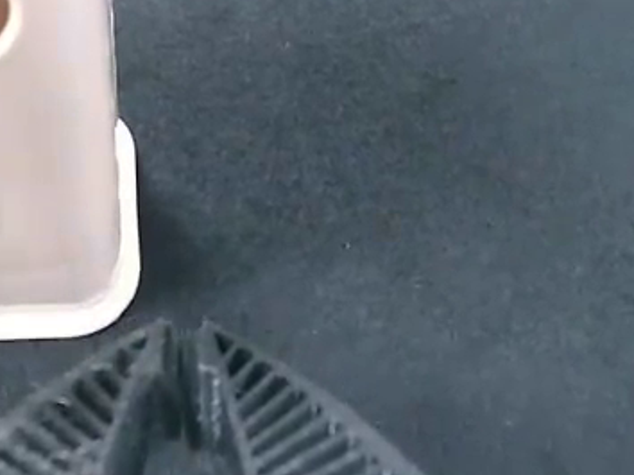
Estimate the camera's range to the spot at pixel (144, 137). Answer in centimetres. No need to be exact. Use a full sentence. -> The distance between the lens and the spot at pixel (144, 137) is 22 cm.
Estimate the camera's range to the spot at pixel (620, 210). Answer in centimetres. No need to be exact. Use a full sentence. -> The distance between the lens and the spot at pixel (620, 210) is 23 cm.
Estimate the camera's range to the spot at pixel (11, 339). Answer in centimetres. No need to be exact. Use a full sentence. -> The distance between the lens and the spot at pixel (11, 339) is 19 cm.
